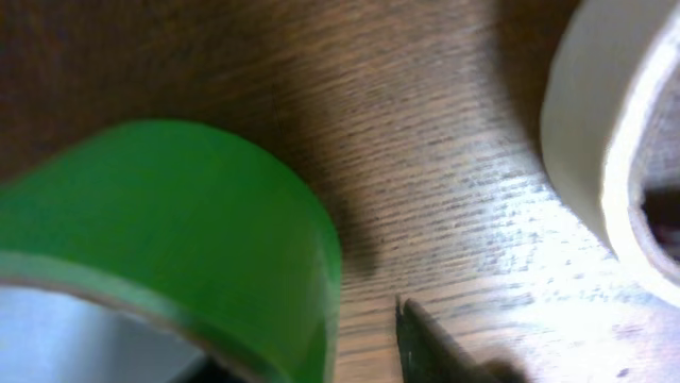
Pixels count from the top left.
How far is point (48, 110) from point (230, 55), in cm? 5.2 centimeters
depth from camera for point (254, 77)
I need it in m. 0.080 meters
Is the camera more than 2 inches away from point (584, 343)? yep
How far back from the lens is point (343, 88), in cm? 8.0 centimeters
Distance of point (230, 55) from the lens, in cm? 7.8 centimeters
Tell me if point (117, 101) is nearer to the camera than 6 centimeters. nope
